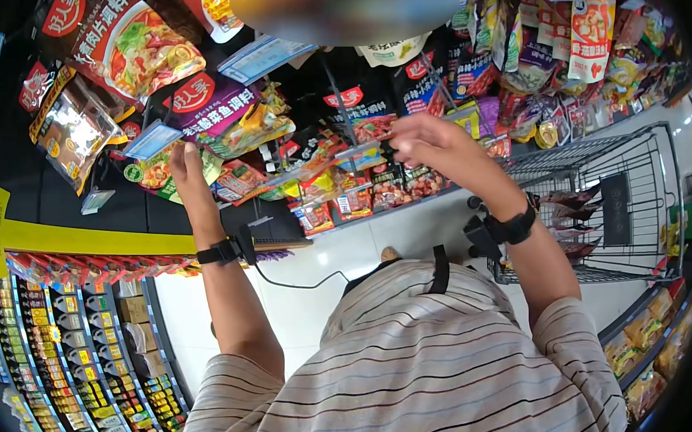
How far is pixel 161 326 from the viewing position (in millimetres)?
1791

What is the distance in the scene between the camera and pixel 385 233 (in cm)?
134.7

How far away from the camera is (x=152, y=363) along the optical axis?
151.4 centimetres

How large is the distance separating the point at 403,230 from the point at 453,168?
104.5 cm

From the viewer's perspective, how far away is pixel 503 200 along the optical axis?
0.878 ft

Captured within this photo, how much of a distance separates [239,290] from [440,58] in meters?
0.645

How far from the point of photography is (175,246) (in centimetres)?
60.9

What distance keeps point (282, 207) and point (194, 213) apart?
878 millimetres

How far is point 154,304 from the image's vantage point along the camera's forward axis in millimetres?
1842

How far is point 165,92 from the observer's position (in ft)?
0.921

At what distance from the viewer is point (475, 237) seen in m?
0.309

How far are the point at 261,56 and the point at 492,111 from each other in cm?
79.5

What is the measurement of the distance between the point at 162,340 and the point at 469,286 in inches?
102.33

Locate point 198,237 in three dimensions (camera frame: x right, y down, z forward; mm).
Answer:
(-229, 36, 353)

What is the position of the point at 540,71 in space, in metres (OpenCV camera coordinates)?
(0.585, -0.404, 0.495)

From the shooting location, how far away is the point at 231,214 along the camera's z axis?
0.776 metres

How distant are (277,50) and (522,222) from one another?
0.322m

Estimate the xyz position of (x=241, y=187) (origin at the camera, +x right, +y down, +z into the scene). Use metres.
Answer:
(-0.298, -0.080, 0.686)
